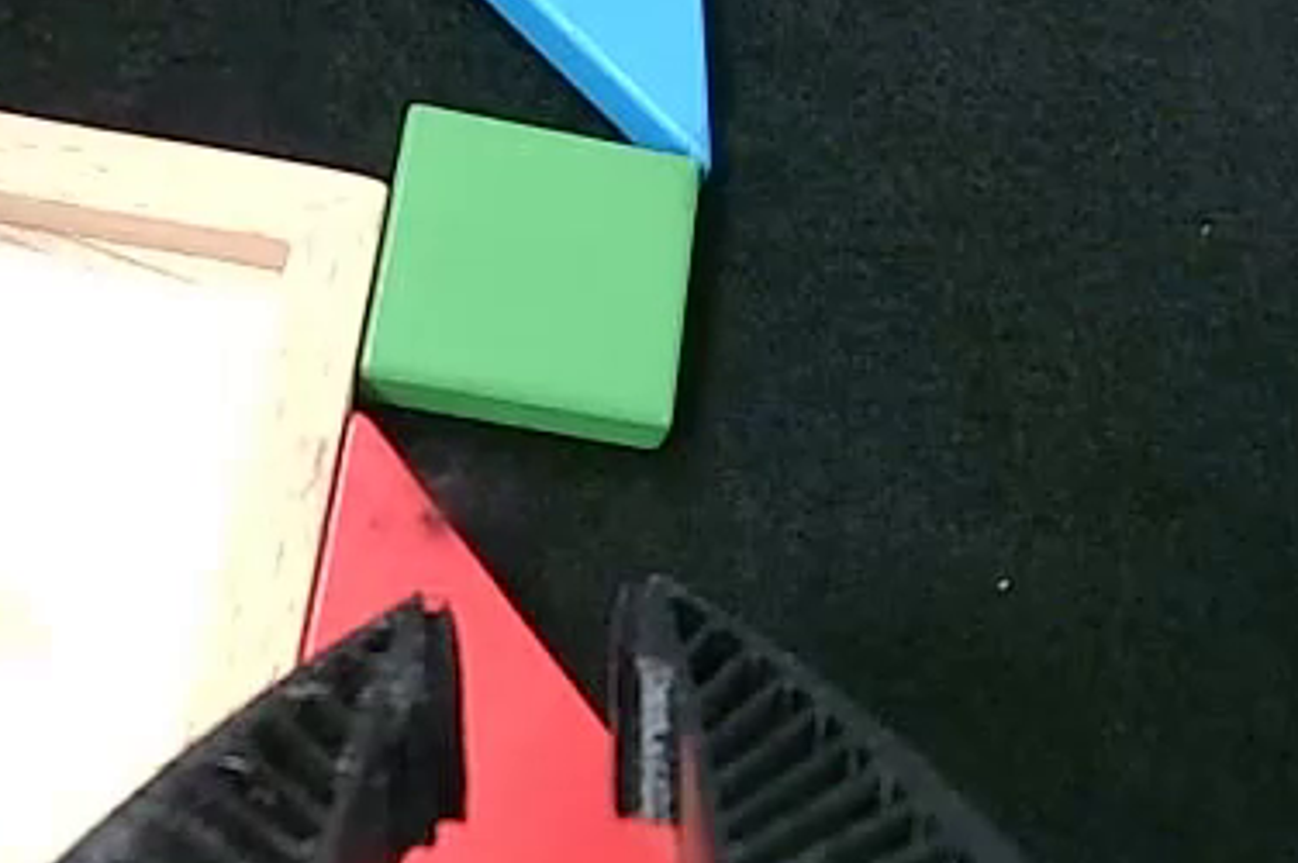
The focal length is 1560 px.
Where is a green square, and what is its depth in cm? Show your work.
Pixel: (529, 295)
Endpoints: (385, 250), (684, 304)
Size in pixels = √((684 - 385)² + (304 - 250)²) = 304 px
Actual size ≈ 3.5 cm
Depth = focal length · actual size / size in pixels = 1560 · 3.5 / 304 = 18.0 cm
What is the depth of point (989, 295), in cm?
19.6
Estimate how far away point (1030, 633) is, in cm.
18.1
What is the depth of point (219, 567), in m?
0.17
